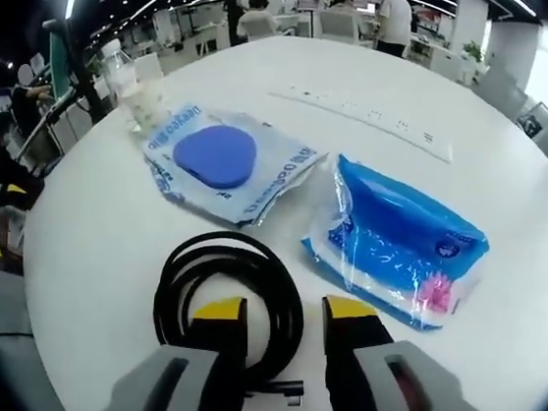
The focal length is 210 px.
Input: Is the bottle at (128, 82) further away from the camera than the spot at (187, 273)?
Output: Yes.
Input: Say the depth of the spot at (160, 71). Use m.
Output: About 1.450 m.
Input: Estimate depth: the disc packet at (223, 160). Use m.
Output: Its depth is about 0.196 m.
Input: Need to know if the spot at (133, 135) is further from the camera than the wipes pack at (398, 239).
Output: Yes.
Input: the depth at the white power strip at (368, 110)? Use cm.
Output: Depth: 26.3 cm.
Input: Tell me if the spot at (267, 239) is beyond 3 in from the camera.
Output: Yes.
